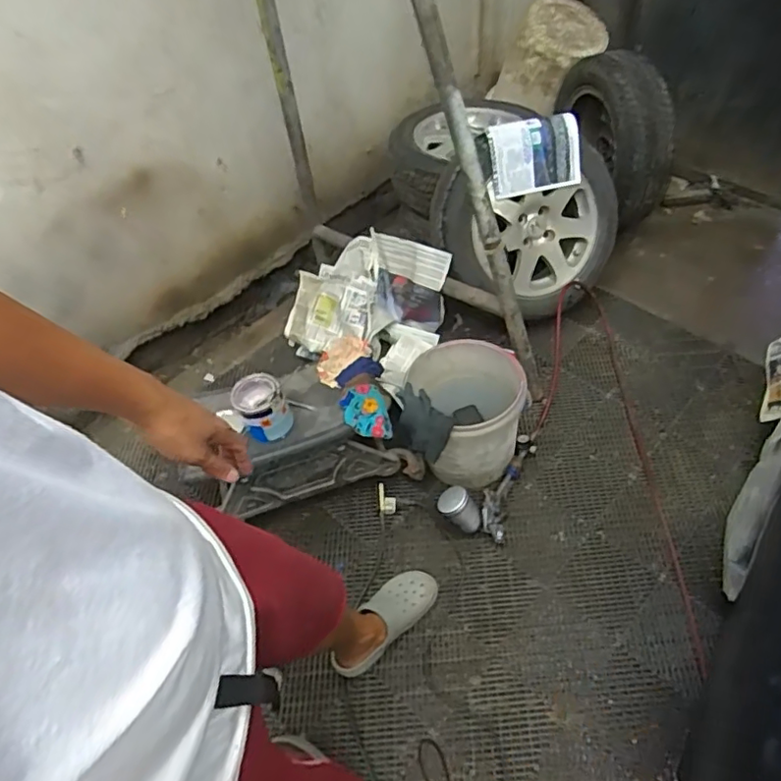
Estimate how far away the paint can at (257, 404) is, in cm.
126.3
